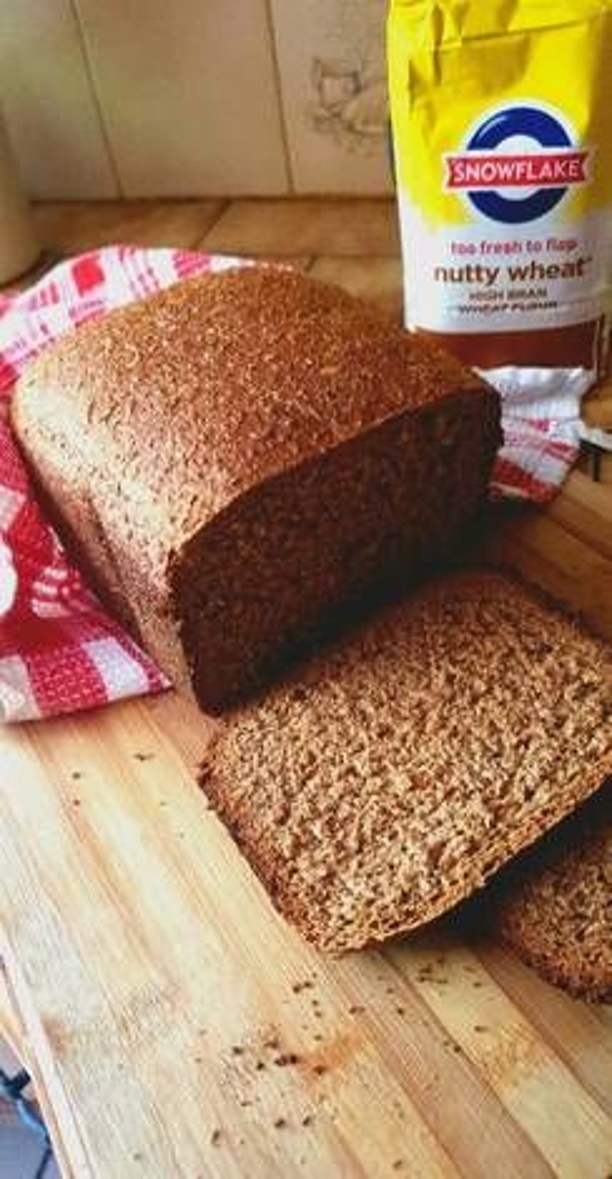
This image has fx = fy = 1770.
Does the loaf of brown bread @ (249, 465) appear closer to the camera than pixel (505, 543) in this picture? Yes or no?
Yes
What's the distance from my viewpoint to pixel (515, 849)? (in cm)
62.4 centimetres
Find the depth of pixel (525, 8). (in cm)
74.8 centimetres
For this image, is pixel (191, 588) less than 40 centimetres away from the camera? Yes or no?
No
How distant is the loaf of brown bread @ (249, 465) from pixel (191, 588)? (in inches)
2.1 inches
